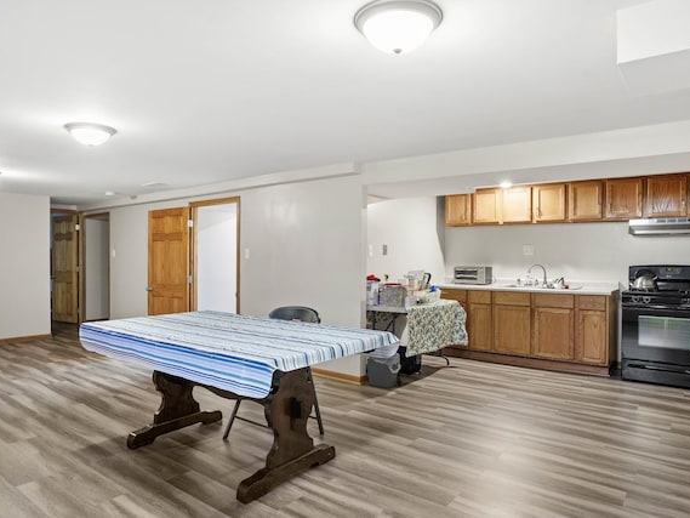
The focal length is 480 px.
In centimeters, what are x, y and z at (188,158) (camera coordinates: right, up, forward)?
(-146, 94, 447)

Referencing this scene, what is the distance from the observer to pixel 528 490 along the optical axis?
2.55 metres

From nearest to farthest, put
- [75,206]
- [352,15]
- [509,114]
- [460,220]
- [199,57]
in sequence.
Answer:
[352,15]
[199,57]
[509,114]
[460,220]
[75,206]

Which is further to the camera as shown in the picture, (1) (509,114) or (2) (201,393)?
(2) (201,393)

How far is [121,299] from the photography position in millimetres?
7452

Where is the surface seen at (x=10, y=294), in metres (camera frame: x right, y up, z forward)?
(-4.73, -0.50, 6.72)

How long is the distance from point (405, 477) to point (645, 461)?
1486 mm

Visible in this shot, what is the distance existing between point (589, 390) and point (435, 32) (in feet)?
12.4

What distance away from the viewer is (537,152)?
3805mm

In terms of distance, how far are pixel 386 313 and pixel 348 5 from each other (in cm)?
352

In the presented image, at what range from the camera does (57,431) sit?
11.0 feet

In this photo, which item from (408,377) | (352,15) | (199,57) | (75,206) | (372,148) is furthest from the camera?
(75,206)

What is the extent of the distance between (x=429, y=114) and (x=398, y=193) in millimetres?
2026

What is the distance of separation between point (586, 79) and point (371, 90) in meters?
1.13

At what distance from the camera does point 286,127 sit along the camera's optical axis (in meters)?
3.46

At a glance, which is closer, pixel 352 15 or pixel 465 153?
pixel 352 15

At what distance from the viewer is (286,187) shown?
5.33m

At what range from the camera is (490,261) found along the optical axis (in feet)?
20.7

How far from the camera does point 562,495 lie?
249 cm

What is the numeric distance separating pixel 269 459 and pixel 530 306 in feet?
12.4

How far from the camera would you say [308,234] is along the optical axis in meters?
5.14

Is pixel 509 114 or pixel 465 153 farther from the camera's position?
pixel 465 153

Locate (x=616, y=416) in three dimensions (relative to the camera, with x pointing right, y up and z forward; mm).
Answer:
(2088, -1212, 3719)
